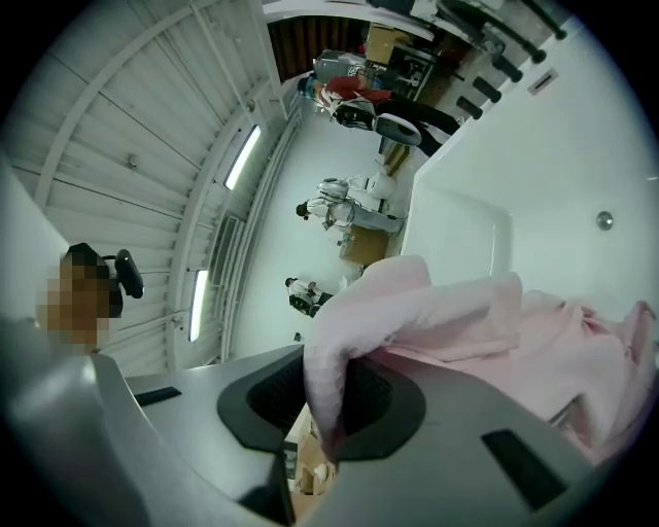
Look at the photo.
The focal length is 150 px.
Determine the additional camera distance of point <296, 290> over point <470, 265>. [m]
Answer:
2.16 m
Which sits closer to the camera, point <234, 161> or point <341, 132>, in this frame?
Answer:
point <234, 161>
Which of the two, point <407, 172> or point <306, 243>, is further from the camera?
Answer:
point <306, 243>
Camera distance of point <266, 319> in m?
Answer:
3.30 m
